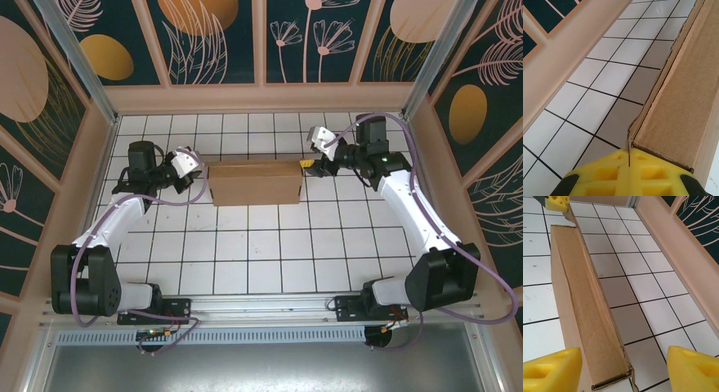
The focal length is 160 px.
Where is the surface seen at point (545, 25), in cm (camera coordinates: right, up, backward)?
(-20.4, 19.5, -44.0)

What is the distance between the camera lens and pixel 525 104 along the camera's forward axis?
0.446 metres

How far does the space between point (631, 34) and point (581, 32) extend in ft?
0.539

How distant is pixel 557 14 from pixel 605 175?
500mm

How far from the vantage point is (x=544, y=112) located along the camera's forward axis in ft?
1.453

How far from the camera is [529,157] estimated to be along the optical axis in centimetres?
37.0

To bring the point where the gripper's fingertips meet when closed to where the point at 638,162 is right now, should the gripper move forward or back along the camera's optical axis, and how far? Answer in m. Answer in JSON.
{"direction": "back", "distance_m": 0.020}

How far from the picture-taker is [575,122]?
0.377 meters

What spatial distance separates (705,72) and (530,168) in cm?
38.7

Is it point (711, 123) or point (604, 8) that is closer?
point (711, 123)

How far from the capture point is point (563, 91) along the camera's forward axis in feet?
1.519

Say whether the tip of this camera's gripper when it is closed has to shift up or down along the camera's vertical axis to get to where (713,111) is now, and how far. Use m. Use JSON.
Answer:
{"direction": "up", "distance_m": 0.024}

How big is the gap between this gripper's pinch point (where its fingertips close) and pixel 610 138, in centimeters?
23.2

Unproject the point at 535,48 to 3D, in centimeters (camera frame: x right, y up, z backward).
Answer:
(-22.8, 13.3, -43.3)

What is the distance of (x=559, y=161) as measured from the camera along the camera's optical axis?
13.14 inches

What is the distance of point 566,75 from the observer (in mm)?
504

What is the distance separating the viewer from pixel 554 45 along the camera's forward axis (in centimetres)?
47.0

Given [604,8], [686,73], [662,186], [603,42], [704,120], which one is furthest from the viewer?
[604,8]

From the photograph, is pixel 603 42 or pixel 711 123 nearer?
pixel 711 123

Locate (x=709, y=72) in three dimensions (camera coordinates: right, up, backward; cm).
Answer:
(7.8, 2.2, -13.9)

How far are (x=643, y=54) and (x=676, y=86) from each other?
30.2 cm

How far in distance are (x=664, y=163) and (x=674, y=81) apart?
8.7 centimetres

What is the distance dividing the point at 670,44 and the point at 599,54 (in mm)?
213

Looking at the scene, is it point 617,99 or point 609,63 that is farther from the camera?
point 609,63

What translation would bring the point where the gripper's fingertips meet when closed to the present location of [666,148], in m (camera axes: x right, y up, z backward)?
(0.029, -0.001, -0.020)

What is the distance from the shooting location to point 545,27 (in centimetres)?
44.0

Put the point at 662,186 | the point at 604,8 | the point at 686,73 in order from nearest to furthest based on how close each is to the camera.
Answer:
1. the point at 662,186
2. the point at 686,73
3. the point at 604,8
